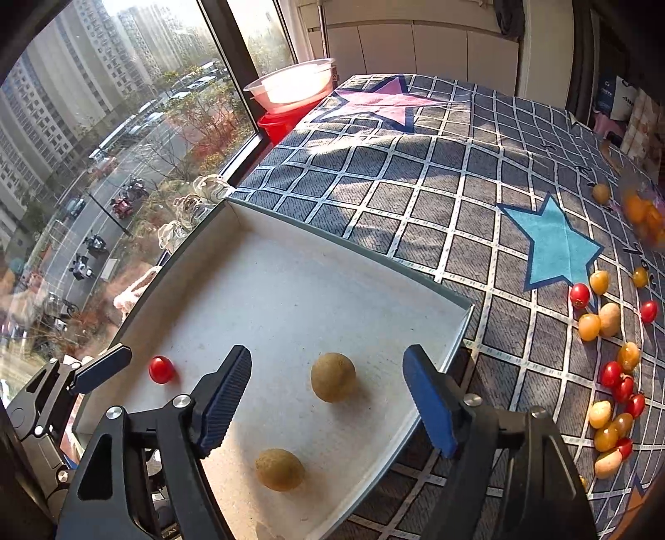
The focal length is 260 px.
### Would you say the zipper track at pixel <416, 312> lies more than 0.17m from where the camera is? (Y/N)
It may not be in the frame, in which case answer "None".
None

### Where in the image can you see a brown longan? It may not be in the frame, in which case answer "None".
<333, 377>

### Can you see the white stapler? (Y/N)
N

